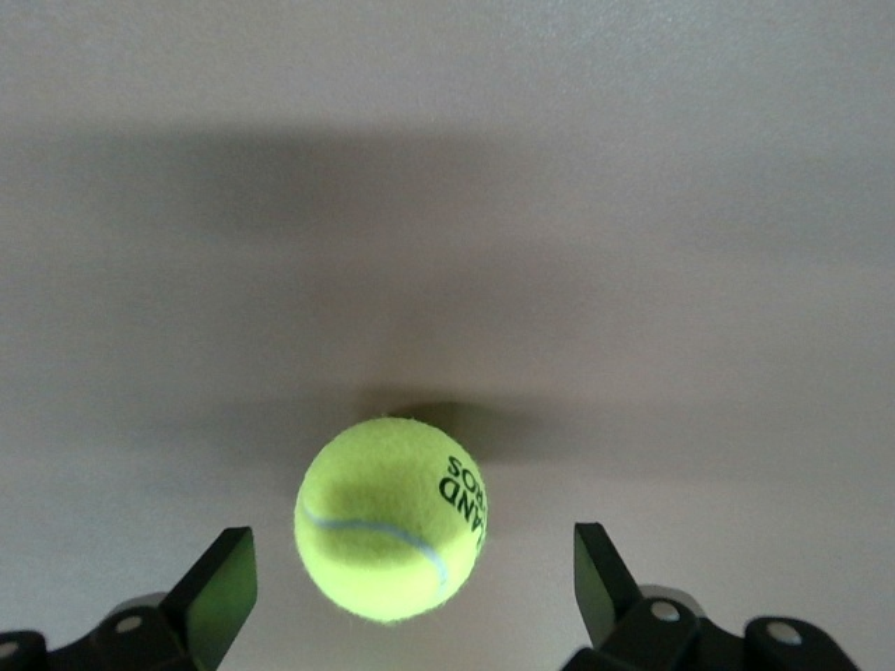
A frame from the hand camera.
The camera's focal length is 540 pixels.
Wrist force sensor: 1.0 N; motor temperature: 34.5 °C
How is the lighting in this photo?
The lighting is uneven and fairly dim, with soft shadows across the surface behind the ball.
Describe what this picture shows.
A yellow-green tennis ball with dark lettering sits on a plain greyish surface, with two black gripper fingers reaching in from the bottom corners.
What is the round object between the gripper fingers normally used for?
It is normally hit back and forth with rackets in a game of tennis.
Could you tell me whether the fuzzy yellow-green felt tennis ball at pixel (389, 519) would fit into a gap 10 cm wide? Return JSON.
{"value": true}
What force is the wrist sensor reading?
1.0 N
